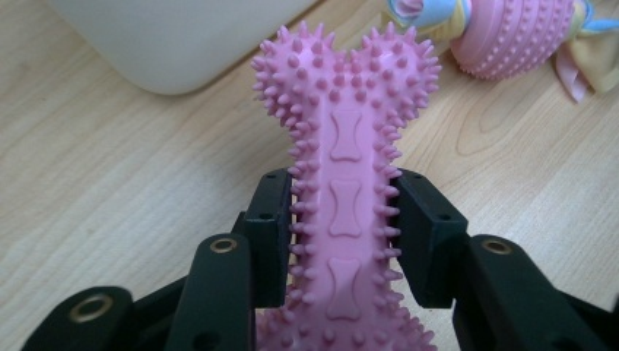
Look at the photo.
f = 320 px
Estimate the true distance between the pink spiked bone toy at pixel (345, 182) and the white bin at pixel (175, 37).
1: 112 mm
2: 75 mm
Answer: 1
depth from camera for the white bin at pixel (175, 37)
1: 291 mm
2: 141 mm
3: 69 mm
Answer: 2
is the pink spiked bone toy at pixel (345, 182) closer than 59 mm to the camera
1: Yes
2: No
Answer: 2
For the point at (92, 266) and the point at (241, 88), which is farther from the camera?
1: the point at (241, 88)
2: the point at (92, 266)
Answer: 1
